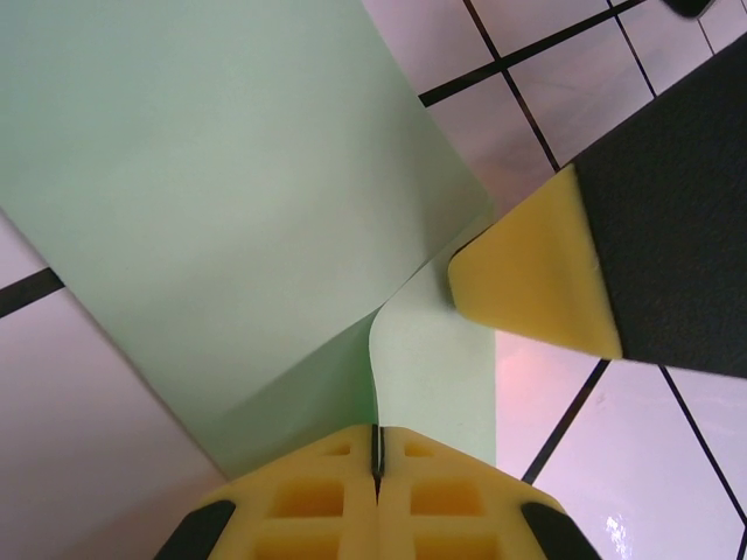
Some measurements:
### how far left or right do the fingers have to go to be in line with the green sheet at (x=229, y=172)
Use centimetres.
Left: 3.1 centimetres.

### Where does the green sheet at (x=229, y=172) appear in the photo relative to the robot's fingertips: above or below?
Above.

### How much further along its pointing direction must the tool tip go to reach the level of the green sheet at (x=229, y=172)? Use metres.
0.026 metres.

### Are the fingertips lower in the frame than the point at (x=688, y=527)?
No.

